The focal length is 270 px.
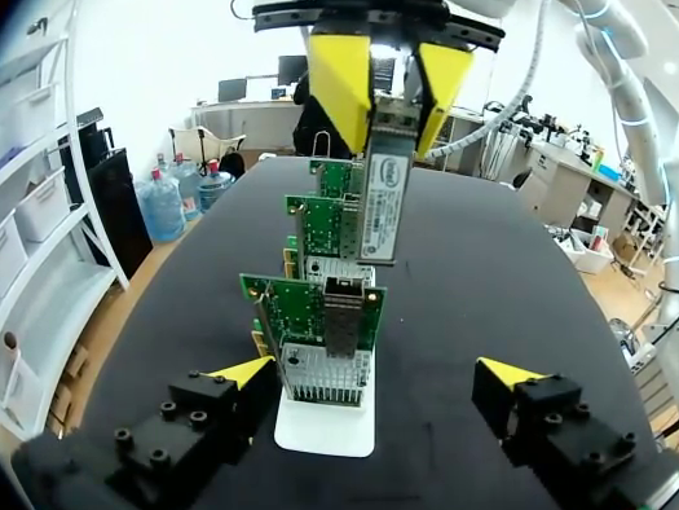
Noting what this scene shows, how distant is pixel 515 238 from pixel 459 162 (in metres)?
2.700

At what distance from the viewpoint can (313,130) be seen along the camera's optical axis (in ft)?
5.419

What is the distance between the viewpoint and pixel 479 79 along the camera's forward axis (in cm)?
212.7

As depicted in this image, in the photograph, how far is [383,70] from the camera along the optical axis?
7.146 feet

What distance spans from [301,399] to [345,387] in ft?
0.133

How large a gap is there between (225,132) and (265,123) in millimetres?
535

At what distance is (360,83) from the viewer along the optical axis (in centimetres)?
6.2

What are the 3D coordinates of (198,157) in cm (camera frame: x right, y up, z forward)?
(-109.5, 73.8, 178.7)

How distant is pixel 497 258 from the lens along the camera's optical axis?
38.2cm

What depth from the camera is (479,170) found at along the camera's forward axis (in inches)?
93.13

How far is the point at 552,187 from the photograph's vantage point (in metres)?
1.414

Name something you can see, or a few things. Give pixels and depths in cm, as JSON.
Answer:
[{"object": "optical module", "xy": [382, 205], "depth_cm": 8.4}]

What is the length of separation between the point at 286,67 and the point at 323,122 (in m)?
1.252

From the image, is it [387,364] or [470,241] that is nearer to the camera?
[387,364]

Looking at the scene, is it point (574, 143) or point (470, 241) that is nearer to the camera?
point (470, 241)

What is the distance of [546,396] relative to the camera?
5.2cm

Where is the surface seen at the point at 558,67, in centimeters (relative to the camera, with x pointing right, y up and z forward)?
(228.4, 212.3, 169.9)

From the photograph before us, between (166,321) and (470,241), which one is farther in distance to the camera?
(470,241)
